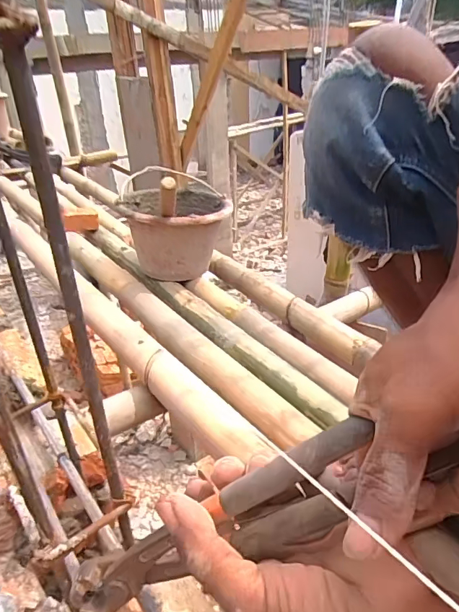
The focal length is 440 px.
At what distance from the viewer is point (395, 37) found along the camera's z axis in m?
0.337

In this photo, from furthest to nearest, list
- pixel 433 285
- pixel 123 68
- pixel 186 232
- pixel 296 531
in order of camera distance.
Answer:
pixel 123 68
pixel 186 232
pixel 433 285
pixel 296 531

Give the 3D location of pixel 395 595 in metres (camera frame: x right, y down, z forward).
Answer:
(0.074, 0.129, 0.194)

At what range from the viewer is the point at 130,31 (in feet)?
6.002

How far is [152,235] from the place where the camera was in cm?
88.9

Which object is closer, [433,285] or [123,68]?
[433,285]

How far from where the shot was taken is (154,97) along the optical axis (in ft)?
6.606

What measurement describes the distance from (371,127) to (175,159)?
1.942 metres

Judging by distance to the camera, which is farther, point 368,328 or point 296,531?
point 368,328

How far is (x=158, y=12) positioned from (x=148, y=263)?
5.469ft

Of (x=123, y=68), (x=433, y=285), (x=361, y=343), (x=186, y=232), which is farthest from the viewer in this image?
(x=123, y=68)

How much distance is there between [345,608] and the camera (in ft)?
0.622

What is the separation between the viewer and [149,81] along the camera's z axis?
6.533 ft

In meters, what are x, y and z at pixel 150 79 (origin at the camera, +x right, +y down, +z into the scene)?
(-0.346, -0.985, 1.966)

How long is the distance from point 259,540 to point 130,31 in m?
2.065

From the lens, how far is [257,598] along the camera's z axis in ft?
0.634

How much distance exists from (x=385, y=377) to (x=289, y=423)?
418mm

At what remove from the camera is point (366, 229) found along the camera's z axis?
376 millimetres

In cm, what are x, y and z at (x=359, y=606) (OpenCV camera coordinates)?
(5.6, 13.1, 19.0)

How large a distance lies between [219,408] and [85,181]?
1343 millimetres

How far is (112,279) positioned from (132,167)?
5.886 ft

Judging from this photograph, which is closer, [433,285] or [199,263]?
[433,285]

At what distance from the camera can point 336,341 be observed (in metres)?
0.808
